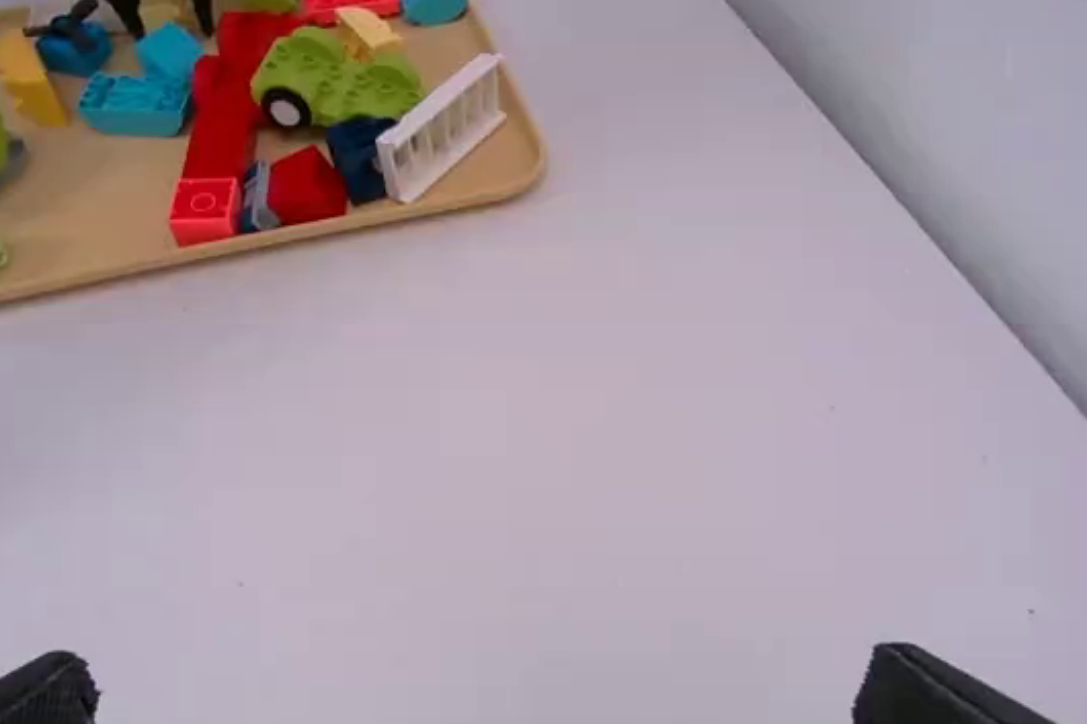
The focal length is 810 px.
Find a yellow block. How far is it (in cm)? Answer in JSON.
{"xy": [19, 70], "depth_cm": 46.5}
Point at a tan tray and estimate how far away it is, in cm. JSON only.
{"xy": [78, 220], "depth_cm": 44.4}
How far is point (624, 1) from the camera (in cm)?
56.5
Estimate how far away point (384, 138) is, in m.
0.421
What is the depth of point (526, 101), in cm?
48.1
